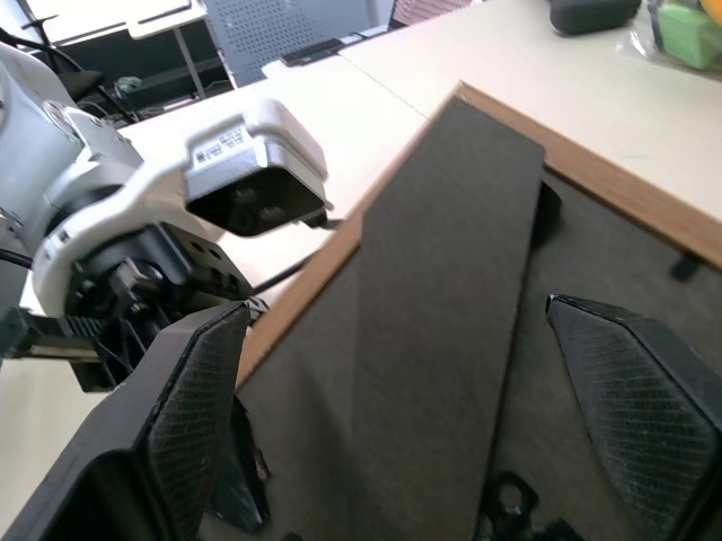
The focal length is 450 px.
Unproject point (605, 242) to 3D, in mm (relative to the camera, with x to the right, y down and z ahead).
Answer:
(67, -7, 118)

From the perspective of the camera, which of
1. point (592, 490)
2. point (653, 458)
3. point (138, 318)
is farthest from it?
point (138, 318)

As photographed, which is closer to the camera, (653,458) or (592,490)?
(653,458)

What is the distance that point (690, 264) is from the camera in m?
0.112

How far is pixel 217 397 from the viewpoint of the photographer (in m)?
0.081

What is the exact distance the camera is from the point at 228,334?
3.56 inches

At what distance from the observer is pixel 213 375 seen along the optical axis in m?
0.080

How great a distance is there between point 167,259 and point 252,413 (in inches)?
2.24

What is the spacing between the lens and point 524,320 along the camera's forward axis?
113 mm

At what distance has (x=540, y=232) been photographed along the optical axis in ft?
0.402

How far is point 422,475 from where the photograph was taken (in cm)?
10.0

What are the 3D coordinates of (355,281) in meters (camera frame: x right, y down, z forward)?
(0.000, 0.003, 0.124)

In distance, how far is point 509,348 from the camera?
10.6 cm

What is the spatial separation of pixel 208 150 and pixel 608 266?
124mm

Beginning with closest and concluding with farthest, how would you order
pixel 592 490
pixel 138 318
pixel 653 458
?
pixel 653 458, pixel 592 490, pixel 138 318

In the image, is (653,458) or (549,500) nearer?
(653,458)

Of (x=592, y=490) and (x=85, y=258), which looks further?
(x=85, y=258)

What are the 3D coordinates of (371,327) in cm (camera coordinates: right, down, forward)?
(0.4, 1.5, 11.4)

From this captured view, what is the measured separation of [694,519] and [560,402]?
4.3 cm

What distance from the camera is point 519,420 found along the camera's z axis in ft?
0.340

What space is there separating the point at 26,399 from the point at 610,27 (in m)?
0.600

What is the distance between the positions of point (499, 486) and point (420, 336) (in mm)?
38

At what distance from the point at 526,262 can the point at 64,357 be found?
13.7cm
